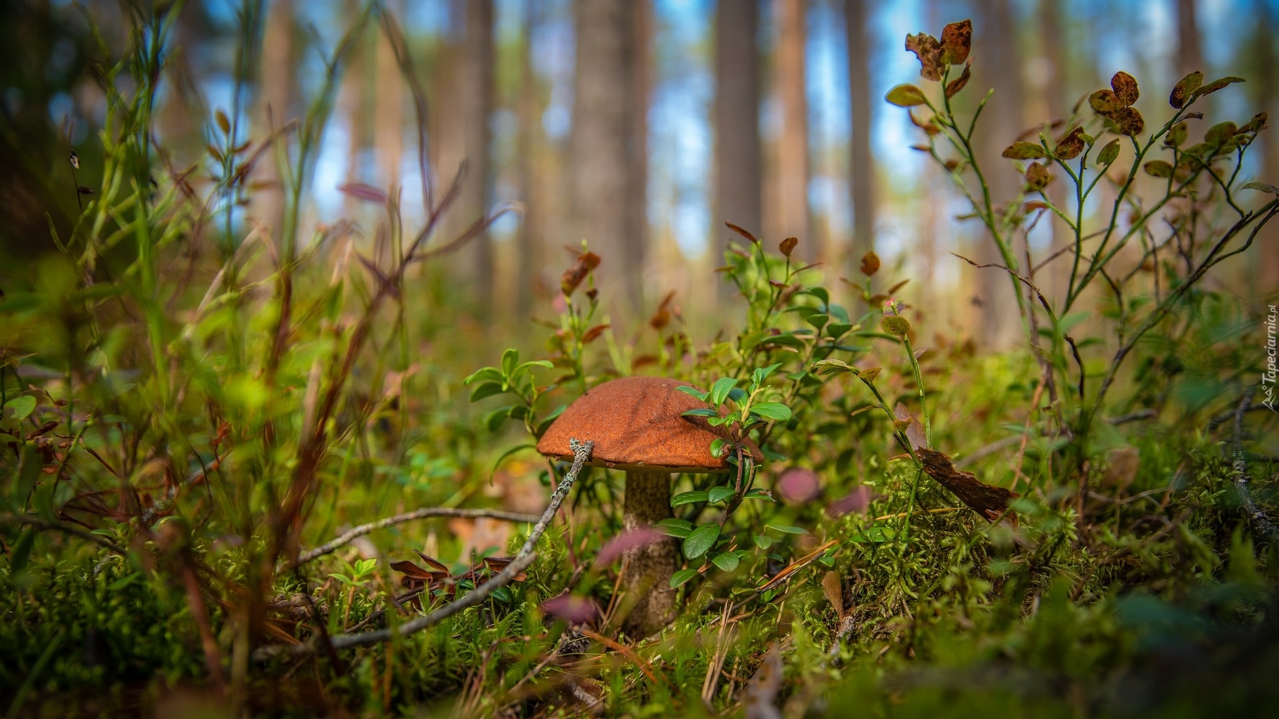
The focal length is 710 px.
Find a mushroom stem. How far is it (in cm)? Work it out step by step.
Location: (649, 555)
Opposite edges: (647, 473), (650, 635)
Size in pixels = √((650 - 647)² + (635 - 473)²) = 162 px
Real size ≈ 7.6 cm
Depth = focal length · real size / size in pixels = 710 · 7.6 / 162 = 33.3 cm
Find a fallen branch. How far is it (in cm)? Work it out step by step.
Location: (463, 600)
Opposite edges: (254, 659), (593, 444)
Size in pixels = √((593 - 254)² + (659 - 444)²) = 401 px
Real size ≈ 14.5 cm
Depth = focal length · real size / size in pixels = 710 · 14.5 / 401 = 25.7 cm
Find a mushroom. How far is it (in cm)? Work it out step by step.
Location: (647, 467)
Opposite edges: (629, 377), (660, 628)
Size in pixels = √((660 - 629)² + (628 - 377)²) = 253 px
Real size ≈ 10.6 cm
Depth = focal length · real size / size in pixels = 710 · 10.6 / 253 = 29.7 cm
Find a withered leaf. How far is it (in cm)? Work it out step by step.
Location: (966, 485)
Opposite edges: (914, 451), (1004, 509)
Size in pixels = √((1004 - 914)² + (509 - 451)²) = 107 px
Real size ≈ 4.3 cm
Depth = focal length · real size / size in pixels = 710 · 4.3 / 107 = 28.5 cm
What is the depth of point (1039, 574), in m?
0.287
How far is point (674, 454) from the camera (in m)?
0.279
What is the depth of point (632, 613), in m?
0.334
